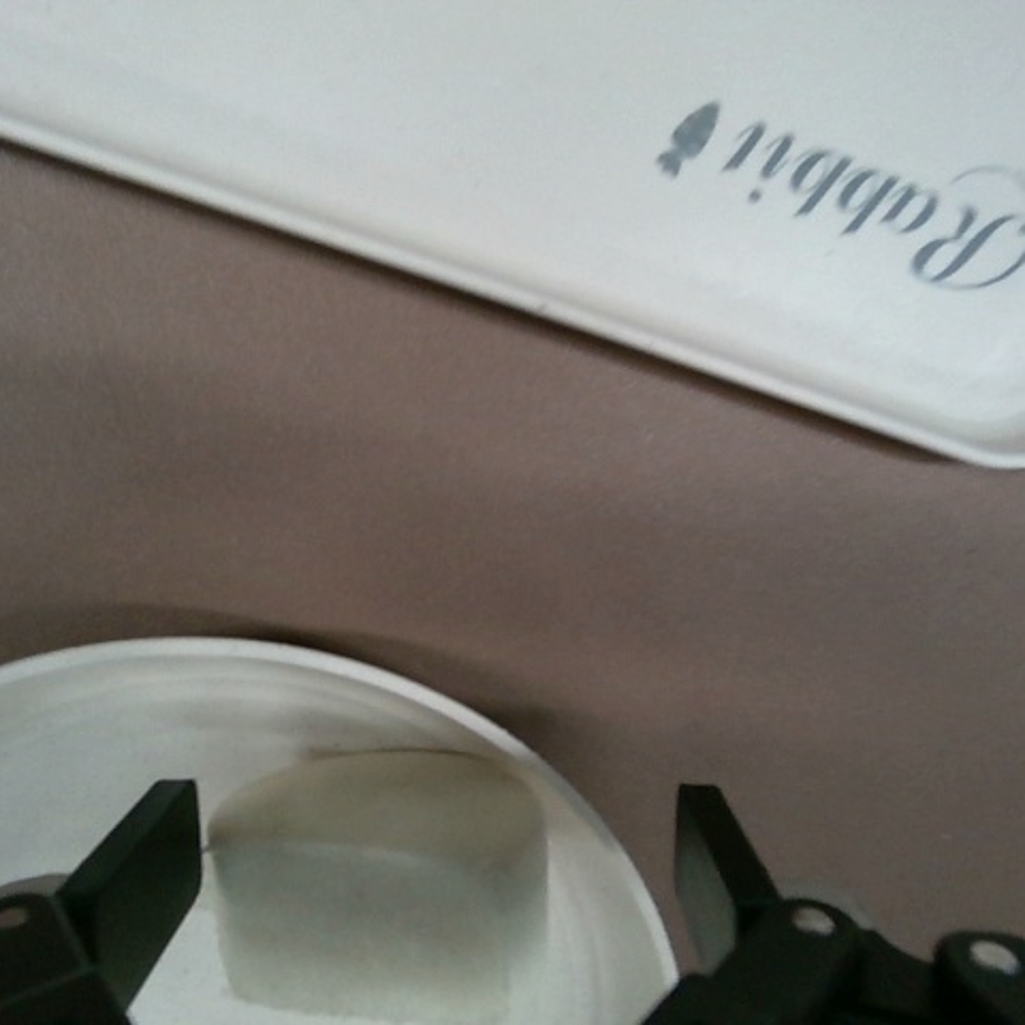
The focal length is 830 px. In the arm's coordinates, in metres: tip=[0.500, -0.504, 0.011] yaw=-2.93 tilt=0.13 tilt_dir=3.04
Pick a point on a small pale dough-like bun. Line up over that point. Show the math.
Small pale dough-like bun: at (370, 889)
Going straight down, the gripper lands at: (437, 834)
Gap right in the image ≈ -0.012 m
Gap up in the image ≈ 0.001 m
Image right, in the arm's axes = (cos(yaw), sin(yaw)) = (cos(-2.93), sin(-2.93)) = (-0.978, -0.210)
Image up, in the arm's axes = (-sin(yaw), cos(yaw)) = (0.210, -0.978)
Move = gap right × image right + gap up × image up = -0.012 × (-0.978, -0.210) + 0.001 × (0.210, -0.978) = (0.012, 0.002) m
Goal = tip + move = (0.500, -0.504) + (0.012, 0.002) = (0.512, -0.502) m
Length of the move = √(0.012² + 0.002²) = 0.012 m
Lined up to begin with (within 0.02 m)? 0.012 < 0.02, so yes
